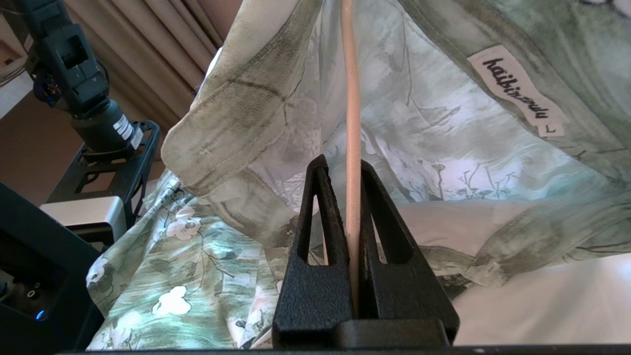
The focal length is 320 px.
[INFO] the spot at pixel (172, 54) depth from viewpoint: 52.1 inches
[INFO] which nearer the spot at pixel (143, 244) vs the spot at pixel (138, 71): The spot at pixel (143, 244)
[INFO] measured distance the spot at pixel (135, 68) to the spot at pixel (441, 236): 61.0 inches
